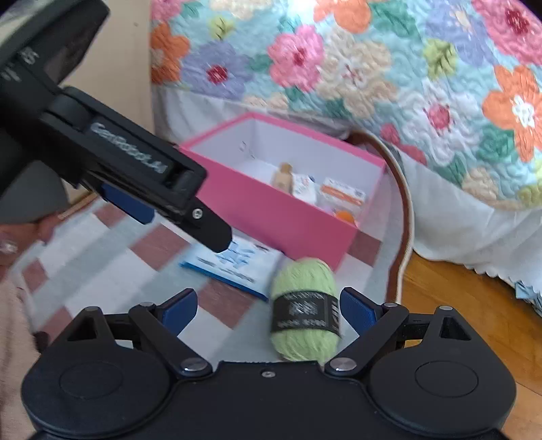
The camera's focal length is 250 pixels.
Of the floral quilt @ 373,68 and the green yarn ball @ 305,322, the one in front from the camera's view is the green yarn ball.
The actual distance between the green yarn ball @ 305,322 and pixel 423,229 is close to 30.3 centimetres.
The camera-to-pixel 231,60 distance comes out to 43.8 centimetres.
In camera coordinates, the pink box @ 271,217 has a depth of 33.4 centimetres.
